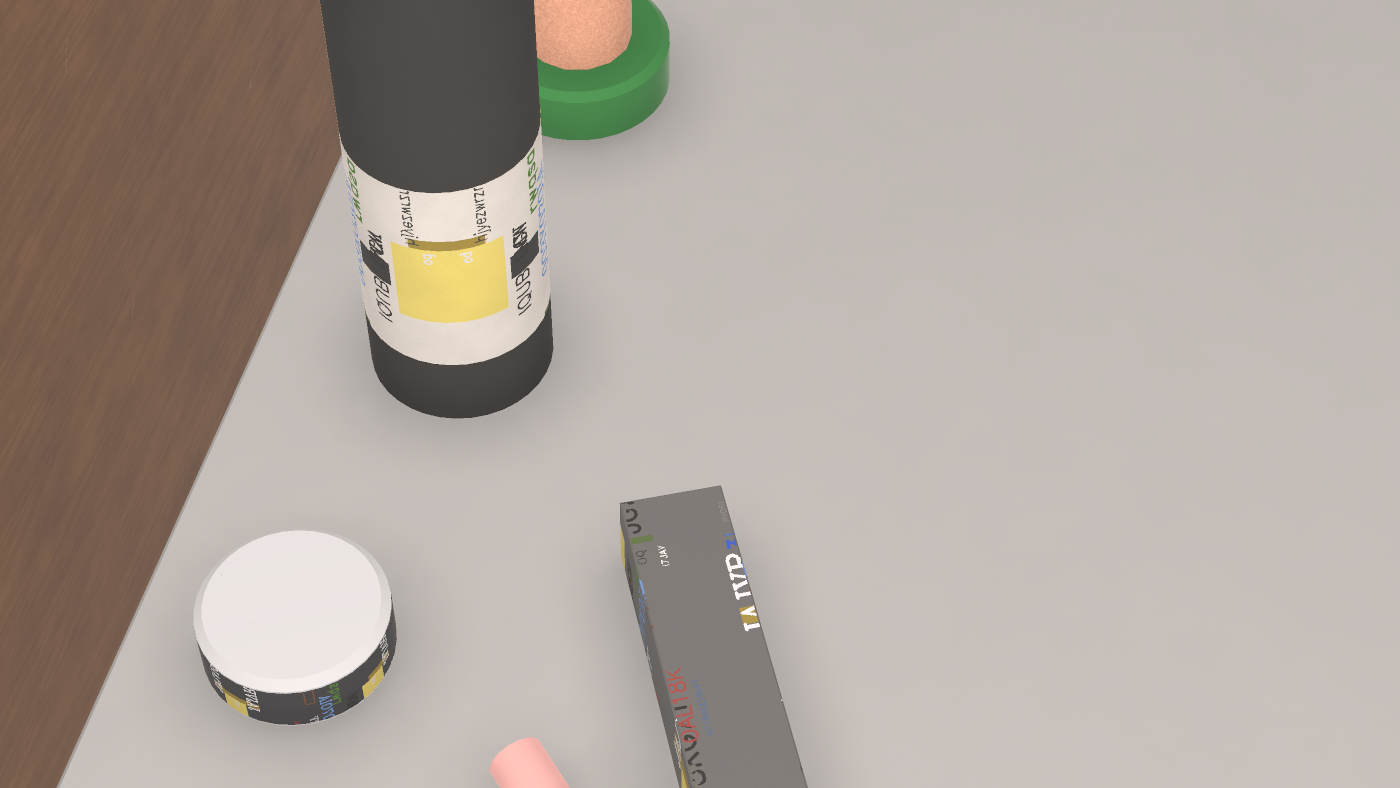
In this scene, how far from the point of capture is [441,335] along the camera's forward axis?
112.9cm

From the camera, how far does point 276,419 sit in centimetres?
117.5

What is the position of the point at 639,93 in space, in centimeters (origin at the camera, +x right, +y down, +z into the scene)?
(-3.1, -15.5, 127.8)

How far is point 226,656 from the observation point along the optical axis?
3.446ft

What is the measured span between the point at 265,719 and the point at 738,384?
28.1cm

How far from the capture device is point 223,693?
1066mm

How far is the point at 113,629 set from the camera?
1.842 metres

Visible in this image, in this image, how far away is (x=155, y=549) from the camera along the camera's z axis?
1900mm

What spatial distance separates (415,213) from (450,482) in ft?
0.482

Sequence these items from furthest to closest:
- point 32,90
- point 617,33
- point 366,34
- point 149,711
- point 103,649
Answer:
point 103,649
point 32,90
point 617,33
point 149,711
point 366,34

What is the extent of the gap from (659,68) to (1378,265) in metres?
0.378

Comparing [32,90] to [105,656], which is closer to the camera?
[32,90]

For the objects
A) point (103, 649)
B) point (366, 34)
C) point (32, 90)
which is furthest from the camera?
point (103, 649)

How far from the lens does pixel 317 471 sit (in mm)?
1156

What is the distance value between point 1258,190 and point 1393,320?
10.3 cm

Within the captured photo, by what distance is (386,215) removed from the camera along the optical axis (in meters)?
1.075

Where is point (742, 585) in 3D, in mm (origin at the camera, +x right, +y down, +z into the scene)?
(18, 82, 1068)

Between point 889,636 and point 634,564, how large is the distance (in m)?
0.120

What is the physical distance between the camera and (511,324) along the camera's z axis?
1138 millimetres

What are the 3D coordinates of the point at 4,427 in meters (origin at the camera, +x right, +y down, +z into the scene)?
(-0.443, 0.021, 1.580)

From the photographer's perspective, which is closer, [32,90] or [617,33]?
[617,33]

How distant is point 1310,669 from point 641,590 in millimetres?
297

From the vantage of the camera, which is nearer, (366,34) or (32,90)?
(366,34)
